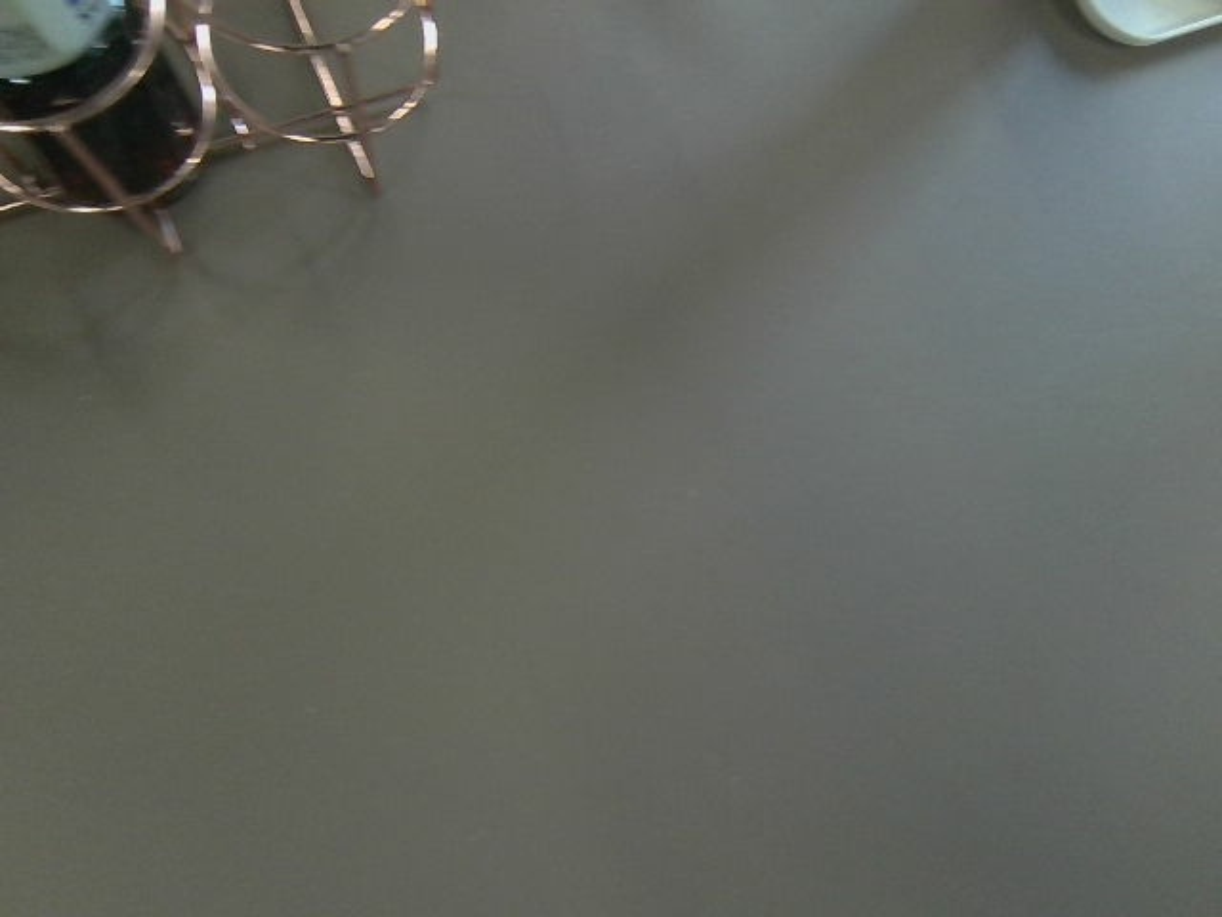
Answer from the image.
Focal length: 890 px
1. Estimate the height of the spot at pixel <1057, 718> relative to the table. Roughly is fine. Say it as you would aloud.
zero centimetres
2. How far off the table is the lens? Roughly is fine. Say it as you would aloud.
thirty-one centimetres
